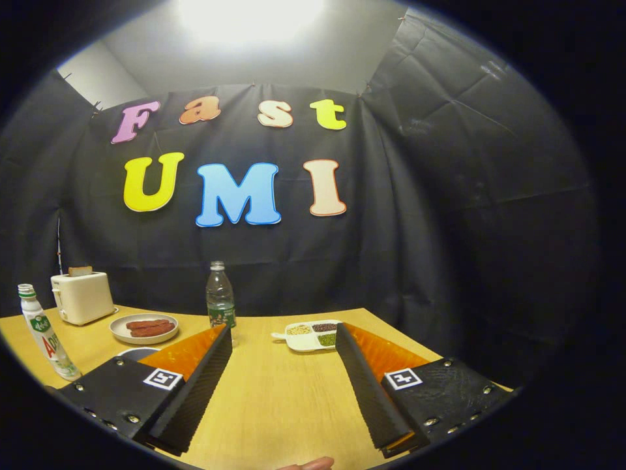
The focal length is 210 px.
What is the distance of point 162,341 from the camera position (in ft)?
1.12

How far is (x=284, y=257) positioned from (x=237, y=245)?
0.651 ft

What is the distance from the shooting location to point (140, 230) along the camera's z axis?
2.282ft

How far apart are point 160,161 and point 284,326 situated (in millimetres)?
952

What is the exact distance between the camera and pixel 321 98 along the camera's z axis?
101.6 cm

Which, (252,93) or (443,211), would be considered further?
(252,93)

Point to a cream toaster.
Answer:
(81, 297)

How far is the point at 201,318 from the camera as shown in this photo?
577mm

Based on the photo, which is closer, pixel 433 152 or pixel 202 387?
pixel 202 387

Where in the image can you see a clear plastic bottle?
[220,301]

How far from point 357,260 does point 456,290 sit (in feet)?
1.52

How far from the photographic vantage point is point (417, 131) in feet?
2.36

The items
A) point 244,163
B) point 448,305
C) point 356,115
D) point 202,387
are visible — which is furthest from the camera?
point 356,115

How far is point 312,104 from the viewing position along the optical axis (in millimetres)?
992

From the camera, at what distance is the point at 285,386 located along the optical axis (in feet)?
0.83

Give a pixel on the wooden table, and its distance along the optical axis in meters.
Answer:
(270, 398), 0.216 meters

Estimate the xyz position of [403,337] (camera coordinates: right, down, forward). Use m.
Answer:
(0.209, 0.253, 0.393)

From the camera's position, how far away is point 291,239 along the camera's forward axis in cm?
87.6

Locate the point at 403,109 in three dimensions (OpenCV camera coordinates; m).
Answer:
(0.433, -0.653, 0.756)

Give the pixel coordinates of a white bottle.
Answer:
(45, 333)

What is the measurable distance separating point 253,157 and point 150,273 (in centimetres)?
73.3
